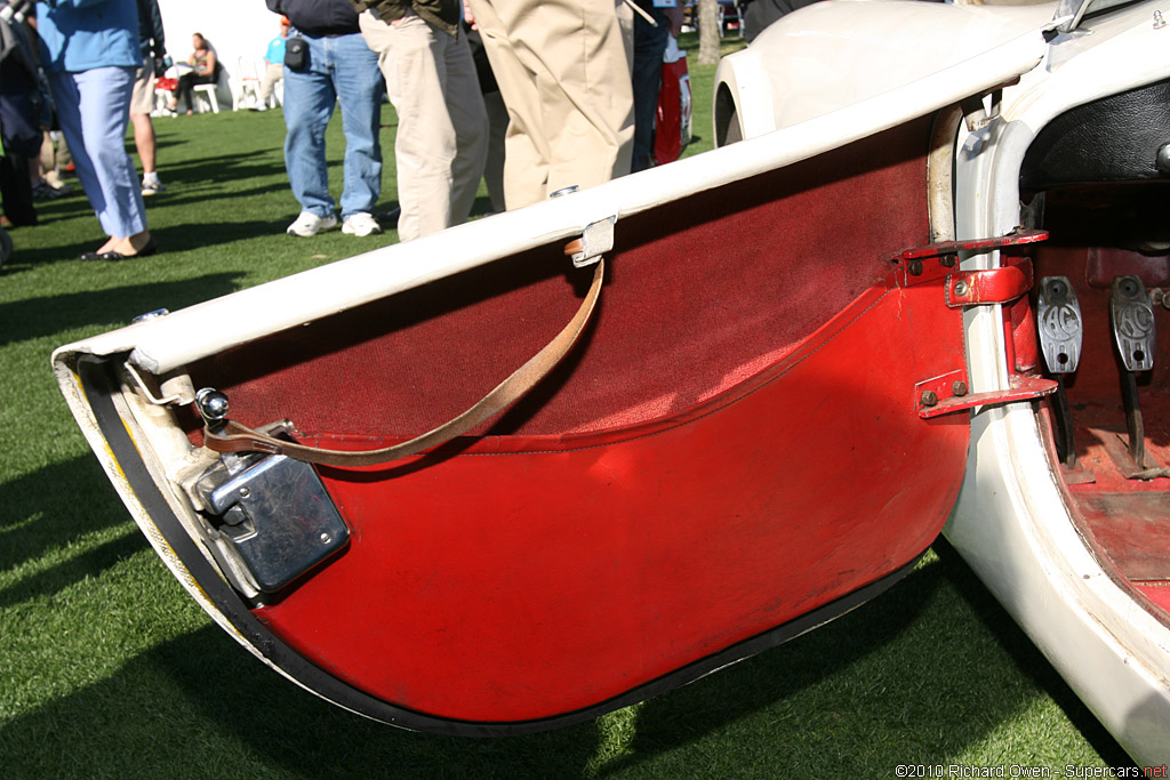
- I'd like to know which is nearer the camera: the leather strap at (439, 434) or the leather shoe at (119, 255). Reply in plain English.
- The leather strap is closest.
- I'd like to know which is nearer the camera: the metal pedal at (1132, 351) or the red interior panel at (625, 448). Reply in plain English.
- The red interior panel is closest.
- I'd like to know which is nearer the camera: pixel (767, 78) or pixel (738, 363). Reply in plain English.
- Pixel (738, 363) is closest.
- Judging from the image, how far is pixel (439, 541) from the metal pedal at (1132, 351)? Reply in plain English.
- That's roughly 100 cm.
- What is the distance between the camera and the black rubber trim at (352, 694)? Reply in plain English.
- About 138 cm.
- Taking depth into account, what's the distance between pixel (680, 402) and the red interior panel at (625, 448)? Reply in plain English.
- It comes to 8 cm.
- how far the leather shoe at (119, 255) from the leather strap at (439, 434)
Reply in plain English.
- roughly 334 cm
